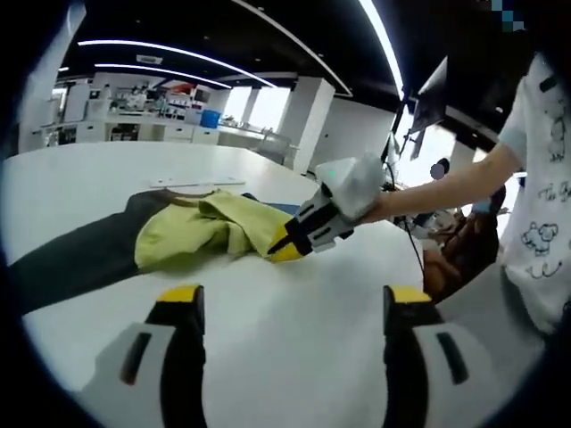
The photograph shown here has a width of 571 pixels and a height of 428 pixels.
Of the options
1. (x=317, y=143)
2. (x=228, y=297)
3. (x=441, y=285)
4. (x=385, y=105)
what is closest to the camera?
(x=228, y=297)

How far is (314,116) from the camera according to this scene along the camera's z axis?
13.918 feet

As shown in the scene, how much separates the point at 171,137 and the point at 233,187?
199.3cm

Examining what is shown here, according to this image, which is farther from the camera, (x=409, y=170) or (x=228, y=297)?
(x=409, y=170)

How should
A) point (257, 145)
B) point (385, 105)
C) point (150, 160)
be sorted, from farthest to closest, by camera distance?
point (385, 105)
point (257, 145)
point (150, 160)

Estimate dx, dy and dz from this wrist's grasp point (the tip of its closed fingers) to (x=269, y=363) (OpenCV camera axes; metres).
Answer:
(-0.019, 0.097, 0.010)

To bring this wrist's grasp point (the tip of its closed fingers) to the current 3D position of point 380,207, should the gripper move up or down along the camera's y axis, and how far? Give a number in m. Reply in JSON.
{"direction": "up", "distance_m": 0.054}

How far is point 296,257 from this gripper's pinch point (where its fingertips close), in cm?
15.3

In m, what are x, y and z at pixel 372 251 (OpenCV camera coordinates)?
(0.196, 0.104, 0.428)

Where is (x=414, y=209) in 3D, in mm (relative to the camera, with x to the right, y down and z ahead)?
(201, 1, 265)

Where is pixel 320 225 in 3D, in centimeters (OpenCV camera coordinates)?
(4.1, 2.3, 27.3)

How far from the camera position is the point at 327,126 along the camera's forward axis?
5064 mm

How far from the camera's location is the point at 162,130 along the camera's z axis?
1731mm

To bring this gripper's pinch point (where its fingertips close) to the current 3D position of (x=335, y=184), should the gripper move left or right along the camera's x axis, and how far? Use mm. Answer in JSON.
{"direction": "right", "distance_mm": 53}

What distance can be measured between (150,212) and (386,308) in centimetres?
34.8

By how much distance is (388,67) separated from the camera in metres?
2.34

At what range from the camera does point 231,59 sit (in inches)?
145.44

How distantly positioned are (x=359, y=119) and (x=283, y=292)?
17.793 ft

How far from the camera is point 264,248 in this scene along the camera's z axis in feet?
0.95

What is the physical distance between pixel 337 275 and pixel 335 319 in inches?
3.84

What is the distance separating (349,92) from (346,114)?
0.69 m

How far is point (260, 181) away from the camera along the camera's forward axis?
2.128ft

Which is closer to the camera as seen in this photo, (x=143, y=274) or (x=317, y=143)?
(x=143, y=274)

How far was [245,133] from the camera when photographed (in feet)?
10.64

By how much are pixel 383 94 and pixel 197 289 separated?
5075 millimetres

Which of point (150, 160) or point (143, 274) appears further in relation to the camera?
point (150, 160)

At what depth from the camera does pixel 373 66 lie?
256.2 centimetres
